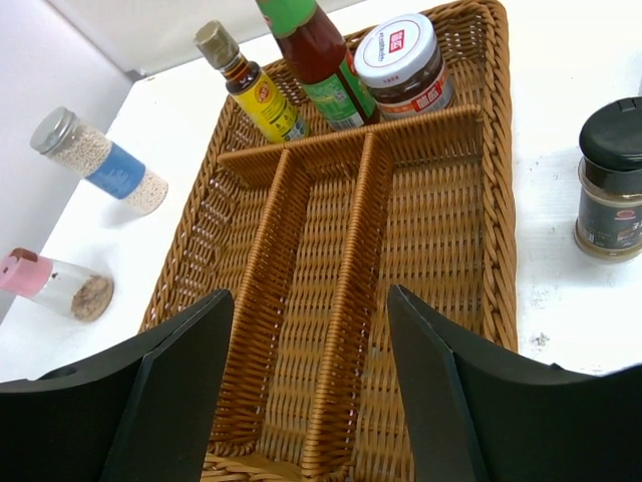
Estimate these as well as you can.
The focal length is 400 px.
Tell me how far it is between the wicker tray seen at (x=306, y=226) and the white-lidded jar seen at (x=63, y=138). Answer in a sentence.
Going straight from the wicker tray seen at (x=306, y=226) to the white-lidded jar seen at (x=63, y=138) covers 29.2 cm.
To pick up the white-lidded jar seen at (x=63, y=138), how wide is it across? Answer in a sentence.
Width-wise, the white-lidded jar seen at (x=63, y=138) comes in at 5.4 cm.
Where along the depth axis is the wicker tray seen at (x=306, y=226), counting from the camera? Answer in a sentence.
Looking through the camera, the wicker tray seen at (x=306, y=226) is about 37.5 cm away.
